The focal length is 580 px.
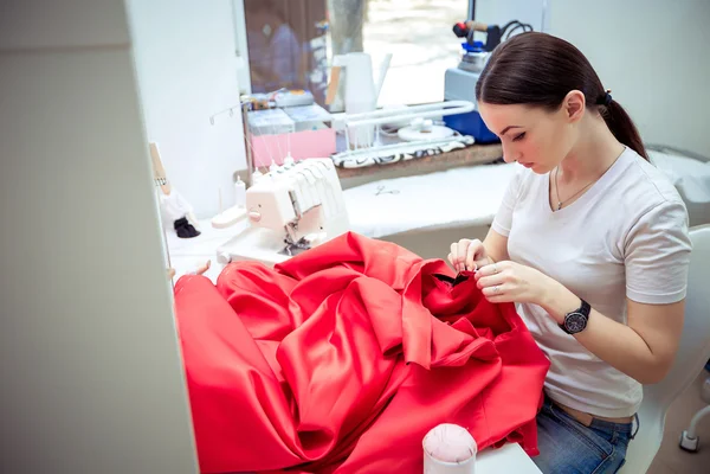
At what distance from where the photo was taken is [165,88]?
210 centimetres

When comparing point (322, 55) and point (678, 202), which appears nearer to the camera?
point (678, 202)

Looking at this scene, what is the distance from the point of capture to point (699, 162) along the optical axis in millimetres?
2688

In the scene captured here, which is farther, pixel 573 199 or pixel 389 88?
pixel 389 88

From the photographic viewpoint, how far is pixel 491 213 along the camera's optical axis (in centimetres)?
226

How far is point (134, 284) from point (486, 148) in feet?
8.32

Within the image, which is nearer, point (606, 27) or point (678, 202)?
point (678, 202)

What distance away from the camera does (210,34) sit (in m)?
2.13

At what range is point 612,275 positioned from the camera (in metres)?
1.21

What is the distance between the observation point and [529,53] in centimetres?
115

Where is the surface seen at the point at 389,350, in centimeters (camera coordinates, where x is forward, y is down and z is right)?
(104, 20, 6)

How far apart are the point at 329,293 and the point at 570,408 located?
0.58 m

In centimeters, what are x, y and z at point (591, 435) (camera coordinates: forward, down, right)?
(122, 42, 49)

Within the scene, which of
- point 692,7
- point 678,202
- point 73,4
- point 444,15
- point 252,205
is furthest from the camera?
point 444,15

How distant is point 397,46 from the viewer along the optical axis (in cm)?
319

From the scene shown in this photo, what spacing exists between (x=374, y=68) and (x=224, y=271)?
1.94 metres

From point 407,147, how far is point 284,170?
1.13 meters

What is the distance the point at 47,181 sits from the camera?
0.35 metres

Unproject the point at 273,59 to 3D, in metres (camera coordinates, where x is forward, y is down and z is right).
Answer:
(2.82, -0.85, -0.39)

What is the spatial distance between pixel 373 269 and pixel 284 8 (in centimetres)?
191

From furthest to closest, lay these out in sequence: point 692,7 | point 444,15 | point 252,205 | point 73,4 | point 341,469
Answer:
point 444,15 > point 692,7 > point 252,205 > point 341,469 > point 73,4

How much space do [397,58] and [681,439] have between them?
224 centimetres

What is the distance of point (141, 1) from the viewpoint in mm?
1977
